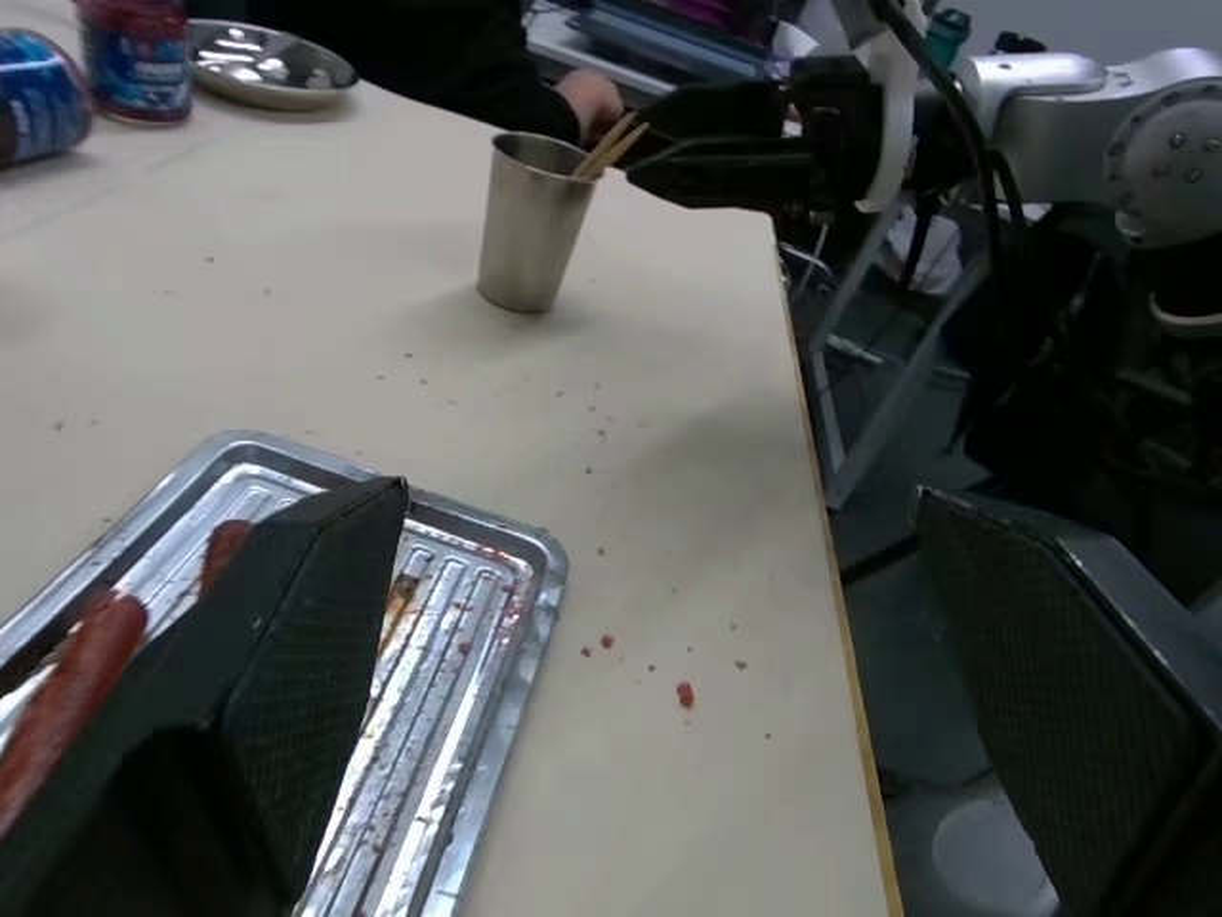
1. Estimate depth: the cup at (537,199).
Maybe 0.396 m.
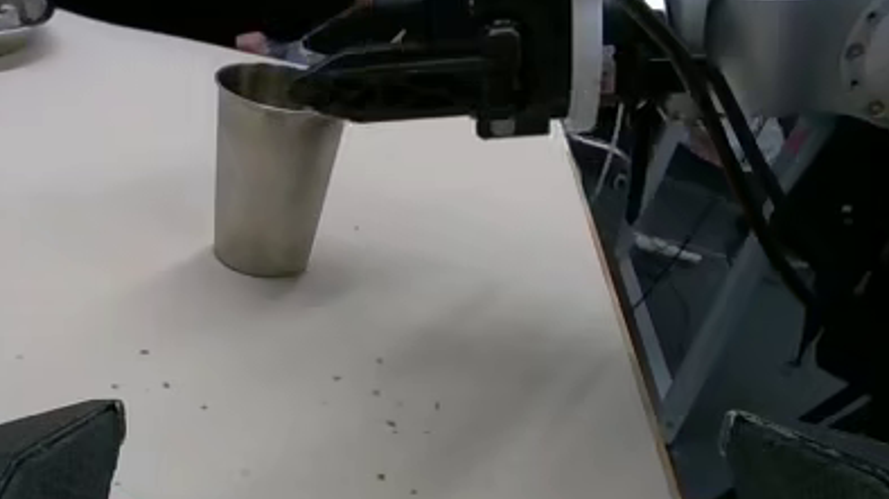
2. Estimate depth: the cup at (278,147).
Maybe 0.381 m.
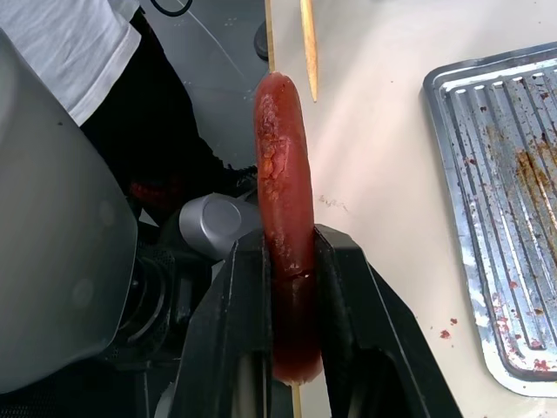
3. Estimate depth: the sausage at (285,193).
Maybe 0.084 m.
